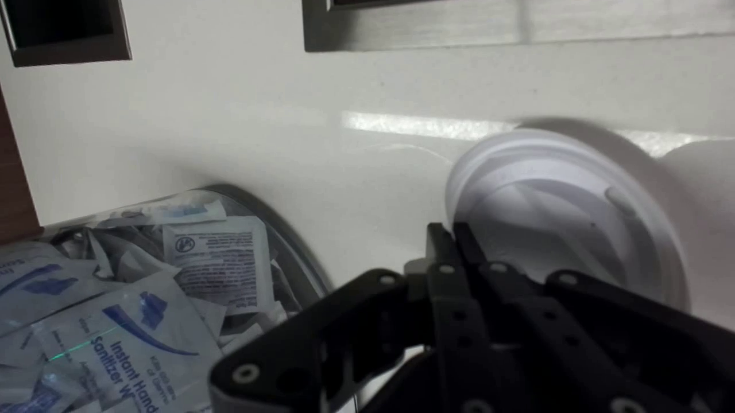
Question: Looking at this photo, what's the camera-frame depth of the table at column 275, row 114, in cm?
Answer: Close to 22.5 cm.

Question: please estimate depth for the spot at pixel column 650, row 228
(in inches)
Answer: It's about 5.2 in away.

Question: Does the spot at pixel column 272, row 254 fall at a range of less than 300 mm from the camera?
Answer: Yes.

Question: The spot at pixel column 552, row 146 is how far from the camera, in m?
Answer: About 0.141 m from the camera.

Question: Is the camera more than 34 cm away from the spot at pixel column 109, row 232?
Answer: No.

